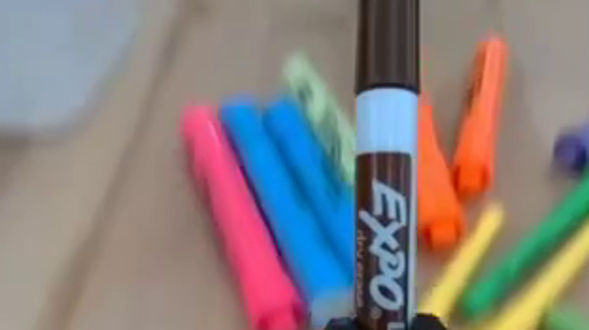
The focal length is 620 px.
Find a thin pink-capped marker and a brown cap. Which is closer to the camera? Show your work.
Thin pink-capped marker: at (263, 281), depth ≈ 20.1 cm
Brown cap: at (389, 4), depth ≈ 10.3 cm
Comparison: 10.3 < 20.1
Answer: brown cap
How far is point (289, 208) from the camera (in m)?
0.22
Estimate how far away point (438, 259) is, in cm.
23.0
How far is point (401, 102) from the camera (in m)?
0.10
